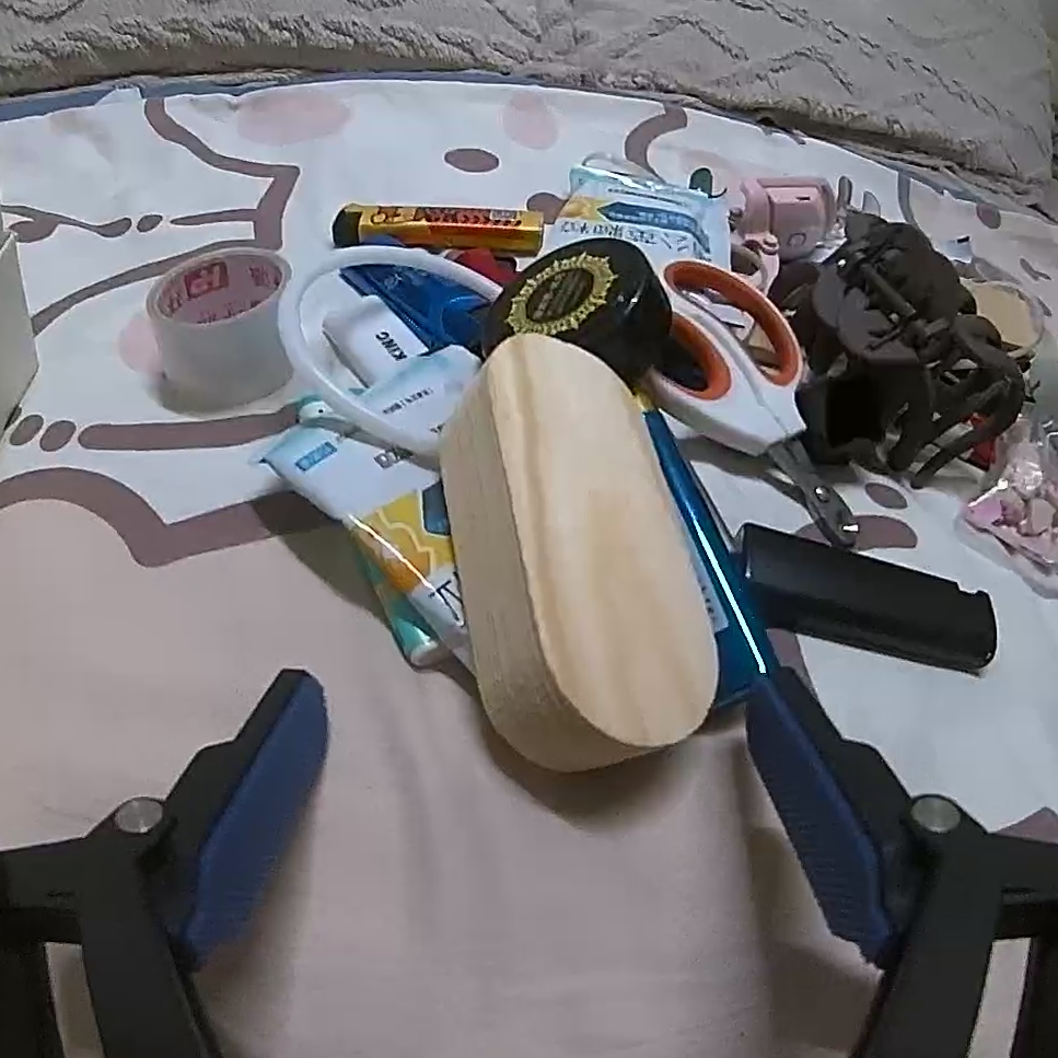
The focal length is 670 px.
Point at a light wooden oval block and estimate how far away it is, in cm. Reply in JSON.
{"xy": [582, 599], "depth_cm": 10.9}
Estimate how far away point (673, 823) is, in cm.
11.4
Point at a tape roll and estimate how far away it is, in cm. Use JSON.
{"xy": [211, 306], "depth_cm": 18.5}
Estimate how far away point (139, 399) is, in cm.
16.9
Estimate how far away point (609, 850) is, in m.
0.109
